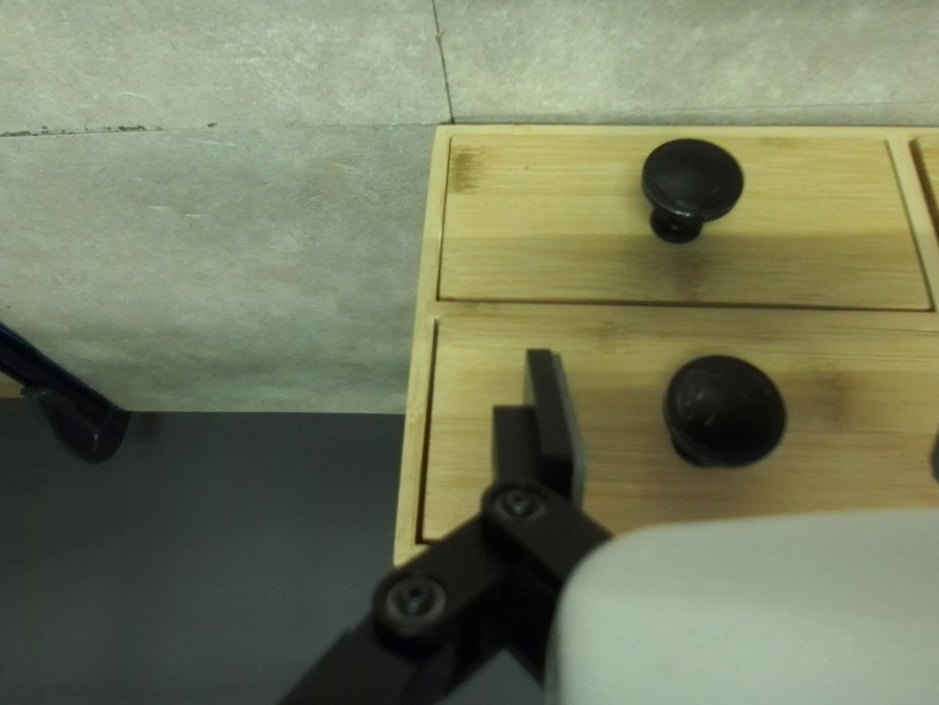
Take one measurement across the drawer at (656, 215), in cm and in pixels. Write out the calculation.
Real span ≈ 15.4 cm
Edges: (443, 211), (908, 221)
Span in the image = √((908 − 443)² + (221 − 211)²) = 465 px
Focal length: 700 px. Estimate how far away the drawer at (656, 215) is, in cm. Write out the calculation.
Distance from the camera = focal length × real span ÷ span in the image = 700 × 15.4 ÷ 465 = 23.2 cm
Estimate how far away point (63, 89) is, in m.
0.260
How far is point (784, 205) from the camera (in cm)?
23.4
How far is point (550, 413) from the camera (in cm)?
12.1
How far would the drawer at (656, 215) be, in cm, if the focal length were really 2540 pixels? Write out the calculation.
Distance from the camera = focal length × real span ÷ span in the image = 2540 × 15.4 ÷ 465 = 84.1 cm
